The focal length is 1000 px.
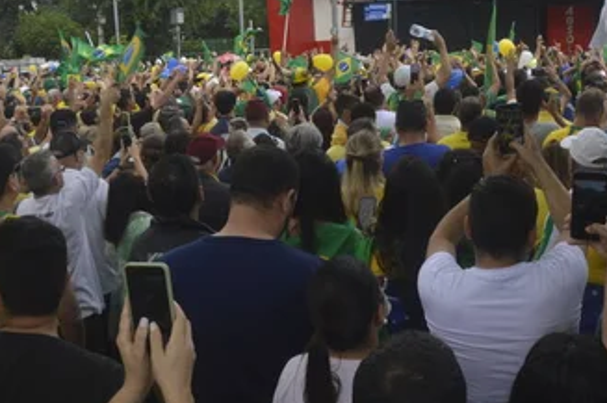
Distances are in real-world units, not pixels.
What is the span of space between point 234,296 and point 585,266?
3.63 feet

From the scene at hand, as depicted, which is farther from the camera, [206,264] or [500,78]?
[500,78]

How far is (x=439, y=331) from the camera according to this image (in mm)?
3102

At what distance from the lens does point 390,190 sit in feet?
15.0

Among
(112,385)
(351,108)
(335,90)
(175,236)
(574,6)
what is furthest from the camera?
(574,6)

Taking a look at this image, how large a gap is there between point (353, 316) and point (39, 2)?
59.2 metres

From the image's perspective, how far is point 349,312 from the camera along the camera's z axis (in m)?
2.94

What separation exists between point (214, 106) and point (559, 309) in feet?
23.3

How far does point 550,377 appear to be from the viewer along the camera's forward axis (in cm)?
219

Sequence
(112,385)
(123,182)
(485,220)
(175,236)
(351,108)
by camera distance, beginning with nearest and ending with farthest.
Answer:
(112,385)
(485,220)
(175,236)
(123,182)
(351,108)

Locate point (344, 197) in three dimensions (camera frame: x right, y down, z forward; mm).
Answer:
(202, -18, 4983)

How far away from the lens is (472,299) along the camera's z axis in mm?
3019

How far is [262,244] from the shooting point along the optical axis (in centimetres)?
337

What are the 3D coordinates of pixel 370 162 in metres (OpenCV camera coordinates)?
(0.33, -0.19, 5.00)

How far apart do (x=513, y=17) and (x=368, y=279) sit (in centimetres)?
2945

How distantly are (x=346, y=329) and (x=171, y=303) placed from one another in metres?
0.95

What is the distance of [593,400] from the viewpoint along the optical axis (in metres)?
2.16

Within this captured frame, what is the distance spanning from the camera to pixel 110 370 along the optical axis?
8.64ft

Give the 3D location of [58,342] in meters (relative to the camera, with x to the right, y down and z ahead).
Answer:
(-0.67, 0.38, 2.71)

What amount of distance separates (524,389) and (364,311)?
0.82 m

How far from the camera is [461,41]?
32.5m

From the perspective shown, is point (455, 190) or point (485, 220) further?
point (455, 190)

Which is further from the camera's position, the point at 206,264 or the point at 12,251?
the point at 206,264
